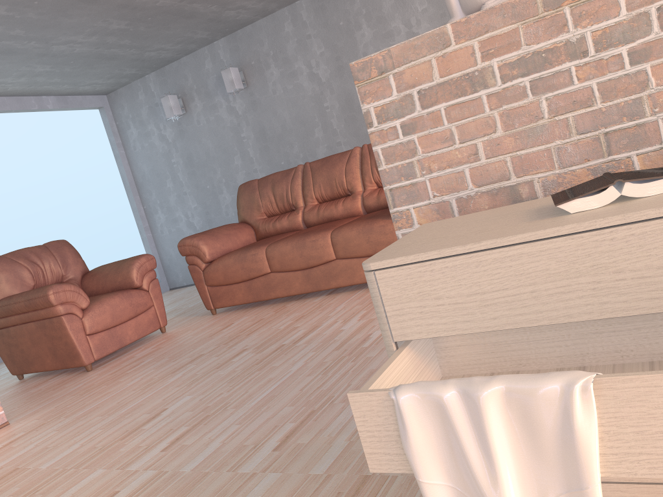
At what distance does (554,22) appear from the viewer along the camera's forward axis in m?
1.25

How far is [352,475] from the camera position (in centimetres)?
156

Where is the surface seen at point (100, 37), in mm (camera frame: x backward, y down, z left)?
(-4901, -1799, 1976)

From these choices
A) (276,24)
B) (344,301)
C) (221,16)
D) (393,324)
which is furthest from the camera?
(276,24)

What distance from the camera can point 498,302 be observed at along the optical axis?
3.23 ft

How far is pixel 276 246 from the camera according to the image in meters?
4.11

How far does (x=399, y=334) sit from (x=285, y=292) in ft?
10.2

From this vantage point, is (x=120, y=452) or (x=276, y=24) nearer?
(x=120, y=452)

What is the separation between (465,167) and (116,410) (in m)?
2.16

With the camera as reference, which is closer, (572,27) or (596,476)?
(596,476)

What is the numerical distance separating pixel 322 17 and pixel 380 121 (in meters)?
4.30

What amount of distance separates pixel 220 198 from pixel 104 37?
6.87 feet

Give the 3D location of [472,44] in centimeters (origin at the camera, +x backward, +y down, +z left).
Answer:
(-134, -47, -33)

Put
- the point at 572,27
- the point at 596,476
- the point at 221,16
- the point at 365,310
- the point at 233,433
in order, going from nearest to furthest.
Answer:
the point at 596,476 → the point at 572,27 → the point at 233,433 → the point at 365,310 → the point at 221,16

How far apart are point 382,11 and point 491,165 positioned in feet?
13.7

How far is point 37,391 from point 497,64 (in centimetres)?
353

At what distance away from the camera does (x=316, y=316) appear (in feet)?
11.5

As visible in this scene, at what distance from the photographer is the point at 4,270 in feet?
13.5

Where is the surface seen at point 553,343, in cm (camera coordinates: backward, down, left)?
(-110, 18, -43)

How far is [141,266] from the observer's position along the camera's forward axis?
14.1ft

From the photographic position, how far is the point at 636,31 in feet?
3.89

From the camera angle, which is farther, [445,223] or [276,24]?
[276,24]

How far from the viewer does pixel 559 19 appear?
1243 millimetres
